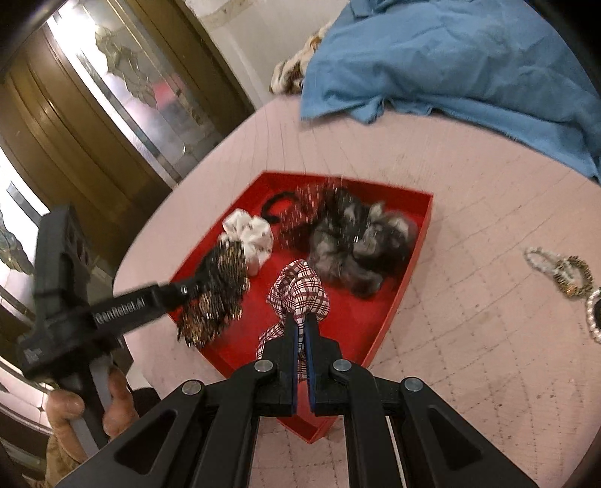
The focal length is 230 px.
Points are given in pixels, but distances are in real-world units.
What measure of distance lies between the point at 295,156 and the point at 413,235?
0.29 metres

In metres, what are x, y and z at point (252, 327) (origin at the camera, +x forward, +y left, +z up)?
(0.218, 0.043, -0.068)

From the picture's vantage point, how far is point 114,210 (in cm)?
68.7

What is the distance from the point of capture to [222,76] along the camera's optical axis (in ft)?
2.66

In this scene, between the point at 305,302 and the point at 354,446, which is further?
the point at 305,302

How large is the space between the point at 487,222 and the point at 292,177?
0.25m

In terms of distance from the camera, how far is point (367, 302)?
190 mm

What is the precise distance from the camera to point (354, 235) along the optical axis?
0.18 meters

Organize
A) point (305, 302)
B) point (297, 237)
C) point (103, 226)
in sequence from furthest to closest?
point (103, 226)
point (297, 237)
point (305, 302)

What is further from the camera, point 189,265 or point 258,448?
point 189,265

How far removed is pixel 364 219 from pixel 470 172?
0.640ft

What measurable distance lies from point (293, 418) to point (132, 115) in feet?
3.46

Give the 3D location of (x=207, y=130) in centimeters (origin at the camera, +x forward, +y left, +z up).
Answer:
(89.3, 41.1, 59.5)

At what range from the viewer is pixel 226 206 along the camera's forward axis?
376mm

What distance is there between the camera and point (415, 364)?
14.8 centimetres

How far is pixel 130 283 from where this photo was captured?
0.40 m

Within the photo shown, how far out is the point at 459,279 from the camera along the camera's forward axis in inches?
6.62

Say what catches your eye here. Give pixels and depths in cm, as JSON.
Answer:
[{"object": "red-and-white plaid scrunchie", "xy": [299, 293], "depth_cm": 13.2}]
